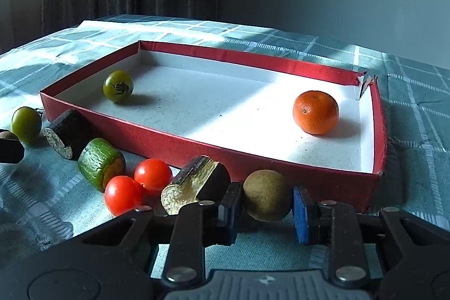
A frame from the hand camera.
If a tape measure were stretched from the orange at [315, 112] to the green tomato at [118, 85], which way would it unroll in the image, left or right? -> left
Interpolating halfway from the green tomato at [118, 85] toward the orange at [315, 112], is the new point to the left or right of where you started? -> right
